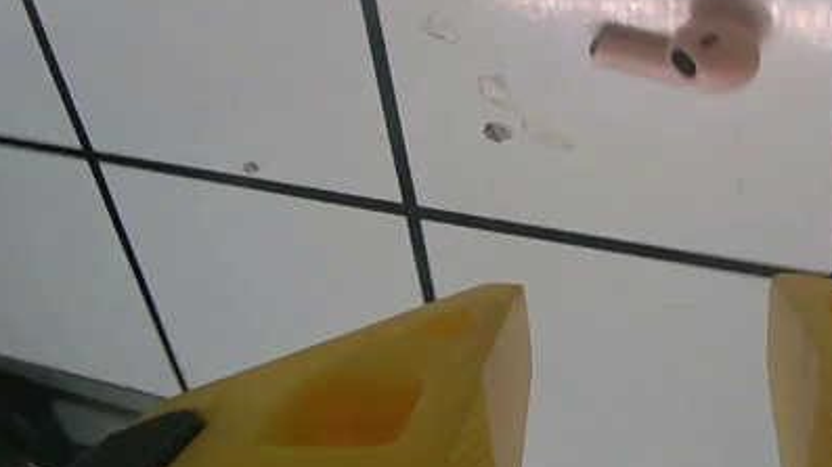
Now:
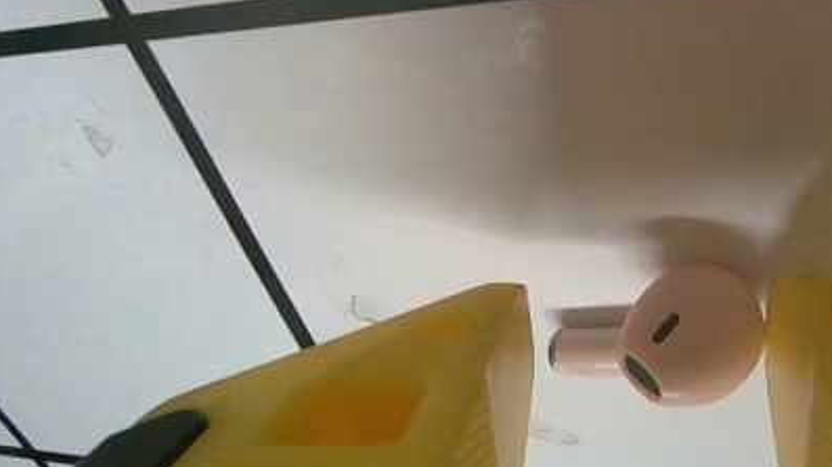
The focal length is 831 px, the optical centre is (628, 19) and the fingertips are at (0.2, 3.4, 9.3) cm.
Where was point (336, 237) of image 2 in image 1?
out of view
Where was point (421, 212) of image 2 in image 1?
out of view
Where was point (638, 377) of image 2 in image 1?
[677, 64]
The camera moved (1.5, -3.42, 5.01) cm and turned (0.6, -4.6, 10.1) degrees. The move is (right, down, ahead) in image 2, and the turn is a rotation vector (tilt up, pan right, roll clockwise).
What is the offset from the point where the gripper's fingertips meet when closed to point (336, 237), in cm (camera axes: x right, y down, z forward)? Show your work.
Match in image 1: out of view, so can't triangulate
Depth by eye ≈ 11.7 cm
Right of the camera = (x - centre x) × depth / focal length = (336 - 628) × 11.7 / 831 = -4.1 cm
Down from the camera = (y - centre y) × depth / focal length = (237 - 19) × 11.7 / 831 = 3.1 cm
From the fingertips = (right, down, depth) - fingertips = (-4.1, 3.1, 11.7) - (0.2, 3.4, 9.3) = (-4.3, -0.3, 2.4) cm
If I closed now, would that point be between the fingertips? no
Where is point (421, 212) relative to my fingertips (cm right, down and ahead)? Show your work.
Match in image 1: out of view, so can't triangulate
Depth by eye ≈ 10.9 cm
Right of the camera = (x - centre x) × depth / focal length = (421 - 628) × 10.9 / 831 = -2.7 cm
Down from the camera = (y - centre y) × depth / focal length = (212 - 19) × 10.9 / 831 = 2.5 cm
From the fingertips = (right, down, depth) - fingertips = (-2.7, 2.5, 10.9) - (0.2, 3.4, 9.3) = (-2.9, -0.9, 1.6) cm
If I closed now, would that point be between the fingertips? no
